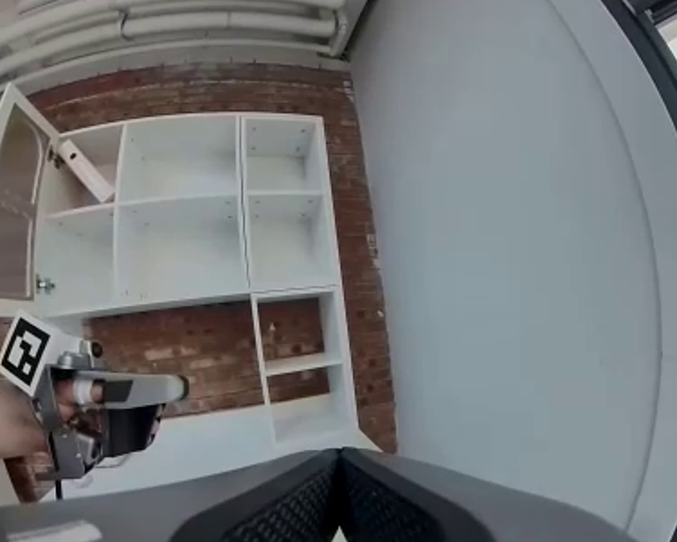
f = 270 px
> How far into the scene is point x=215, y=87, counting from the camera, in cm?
approx. 122.0 cm
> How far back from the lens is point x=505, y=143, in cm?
approx. 61.0 cm
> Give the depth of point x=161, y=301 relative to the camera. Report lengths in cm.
approx. 74.3 cm
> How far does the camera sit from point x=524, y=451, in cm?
approx. 53.5 cm
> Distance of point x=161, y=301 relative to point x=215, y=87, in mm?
approx. 1128 mm
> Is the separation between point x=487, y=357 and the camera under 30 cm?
no
